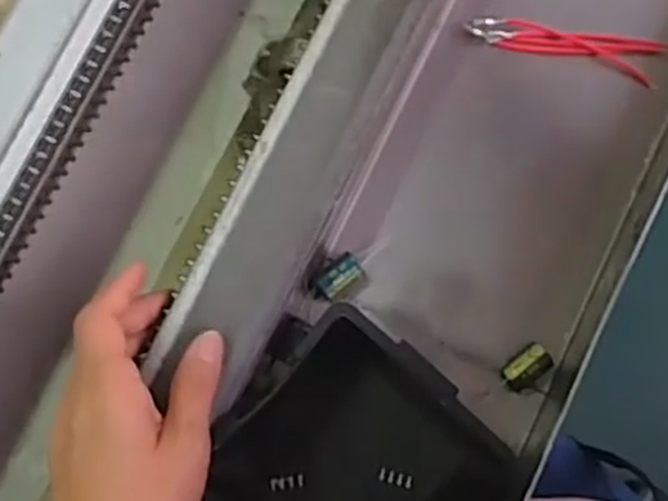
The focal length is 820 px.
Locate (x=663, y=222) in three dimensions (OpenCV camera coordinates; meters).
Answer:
(0.245, -0.021, 0.607)

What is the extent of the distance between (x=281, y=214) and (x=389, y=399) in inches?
4.86

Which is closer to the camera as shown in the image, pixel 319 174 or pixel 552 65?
pixel 319 174

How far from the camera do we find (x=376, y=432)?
1.503 ft

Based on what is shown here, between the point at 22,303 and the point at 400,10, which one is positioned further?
the point at 22,303

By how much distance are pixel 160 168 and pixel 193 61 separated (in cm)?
7.7

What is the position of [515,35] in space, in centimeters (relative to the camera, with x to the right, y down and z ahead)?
(10.8, -12.8, 49.0)

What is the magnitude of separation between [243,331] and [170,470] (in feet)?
0.266

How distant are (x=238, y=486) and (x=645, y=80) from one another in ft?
1.098

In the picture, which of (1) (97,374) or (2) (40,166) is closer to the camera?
(1) (97,374)

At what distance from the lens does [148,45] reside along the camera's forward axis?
54.3 centimetres

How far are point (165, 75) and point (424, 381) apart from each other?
28.4 cm

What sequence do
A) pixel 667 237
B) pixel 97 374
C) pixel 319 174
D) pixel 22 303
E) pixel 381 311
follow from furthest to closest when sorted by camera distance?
pixel 667 237 > pixel 22 303 > pixel 381 311 > pixel 319 174 > pixel 97 374

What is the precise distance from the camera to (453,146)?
19.62 inches

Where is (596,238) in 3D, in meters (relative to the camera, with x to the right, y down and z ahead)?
(0.154, -0.007, 0.478)

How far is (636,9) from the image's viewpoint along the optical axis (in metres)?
0.494

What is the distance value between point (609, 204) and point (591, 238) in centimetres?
2.4

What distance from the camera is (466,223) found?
48.9 cm

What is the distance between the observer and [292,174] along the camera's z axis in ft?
1.403

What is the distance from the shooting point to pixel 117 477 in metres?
0.348

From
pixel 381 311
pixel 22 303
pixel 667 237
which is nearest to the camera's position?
pixel 381 311

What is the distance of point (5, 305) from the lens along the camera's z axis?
52.0cm

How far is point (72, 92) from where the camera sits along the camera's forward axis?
44.9 cm
